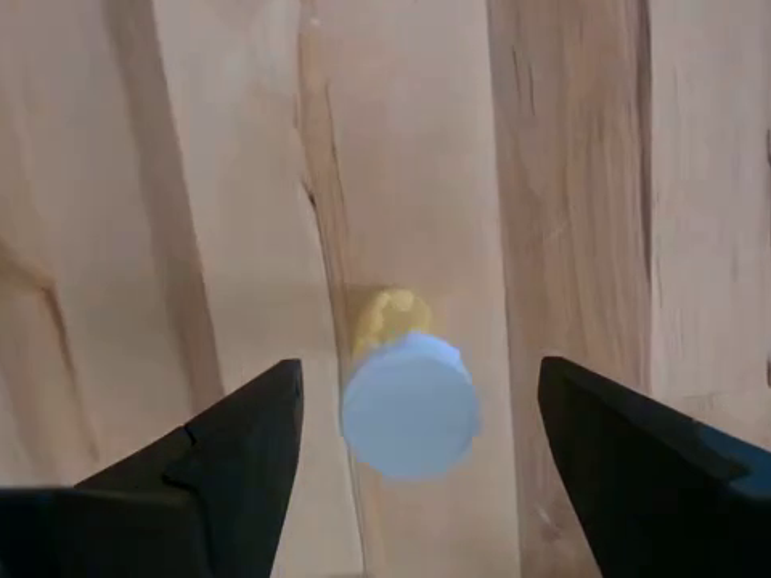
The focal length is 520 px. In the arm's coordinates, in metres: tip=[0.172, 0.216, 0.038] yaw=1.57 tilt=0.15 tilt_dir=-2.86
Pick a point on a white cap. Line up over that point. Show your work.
White cap: pixel (407, 394)
Where the gripper would land: (430, 378)
Gap right in the picture ≈ -0.005 m
Gap up in the picture ≈ 0.003 m
Picture right, in the arm's axes = (cos(yaw), sin(yaw)) = (cos(1.57), sin(1.57)) = (0.001, 1.000)
Picture up, in the arm's axes = (-sin(yaw), cos(yaw)) = (-1.000, 0.001)
Move = gap right × picture right + gap up × picture up = -0.005 × (0.001, 1.000) + 0.003 × (-1.000, 0.001) = (-0.003, -0.005) m
Goal = tip + move = (0.172, 0.216) + (-0.003, -0.005) = (0.169, 0.211) m
Length of the move = √((-0.003)² + (-0.005)²) = 0.006 m
Lined up already (within 0.02 m)? 0.006 < 0.02, so yes
